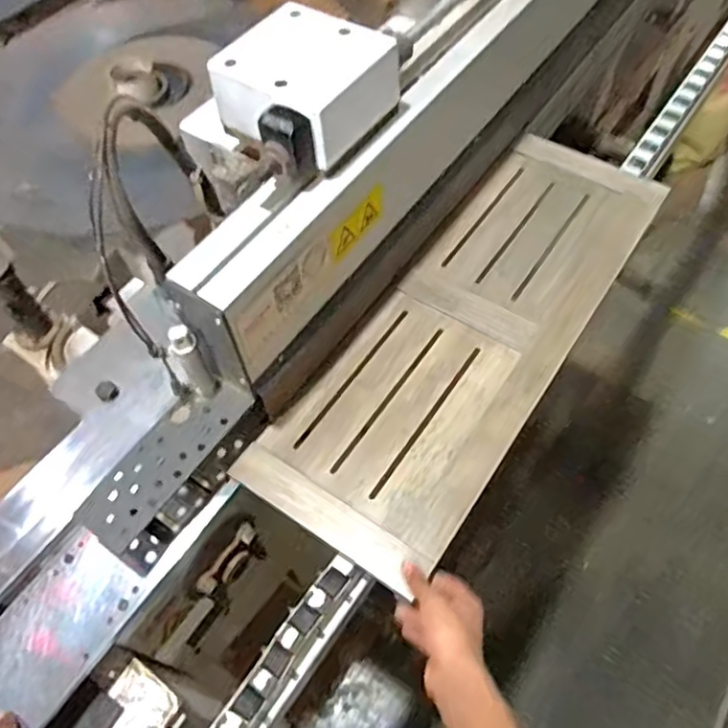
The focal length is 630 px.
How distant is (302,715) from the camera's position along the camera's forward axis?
144.3cm

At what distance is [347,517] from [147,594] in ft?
0.80

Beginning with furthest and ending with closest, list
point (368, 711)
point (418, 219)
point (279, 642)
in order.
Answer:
point (368, 711)
point (418, 219)
point (279, 642)

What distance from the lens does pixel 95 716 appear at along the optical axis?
708 millimetres

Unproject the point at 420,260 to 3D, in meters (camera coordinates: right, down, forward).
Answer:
(0.084, -0.156, 0.947)

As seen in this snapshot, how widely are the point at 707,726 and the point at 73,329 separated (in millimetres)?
1692

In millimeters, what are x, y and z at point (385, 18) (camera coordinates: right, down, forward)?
(40, -641, 1172)

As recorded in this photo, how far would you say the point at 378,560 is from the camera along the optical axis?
2.365ft

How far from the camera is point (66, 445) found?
0.80 metres

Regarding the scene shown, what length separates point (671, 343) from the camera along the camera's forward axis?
1917 mm

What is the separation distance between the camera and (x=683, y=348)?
6.245 ft

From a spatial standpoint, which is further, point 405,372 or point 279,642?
point 405,372

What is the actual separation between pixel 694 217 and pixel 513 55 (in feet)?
5.52

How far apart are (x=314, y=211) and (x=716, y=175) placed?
2235 mm

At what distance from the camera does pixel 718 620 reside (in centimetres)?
158.1

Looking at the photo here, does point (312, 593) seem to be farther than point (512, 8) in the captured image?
No

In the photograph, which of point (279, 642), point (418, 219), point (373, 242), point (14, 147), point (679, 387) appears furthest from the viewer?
point (679, 387)

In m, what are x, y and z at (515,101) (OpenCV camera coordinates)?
(0.248, -0.430, 1.033)

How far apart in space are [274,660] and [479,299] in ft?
1.79

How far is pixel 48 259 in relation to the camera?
202.0 centimetres

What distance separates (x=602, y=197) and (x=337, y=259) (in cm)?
49.2

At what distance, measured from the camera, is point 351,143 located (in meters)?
0.72

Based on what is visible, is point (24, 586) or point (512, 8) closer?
point (24, 586)
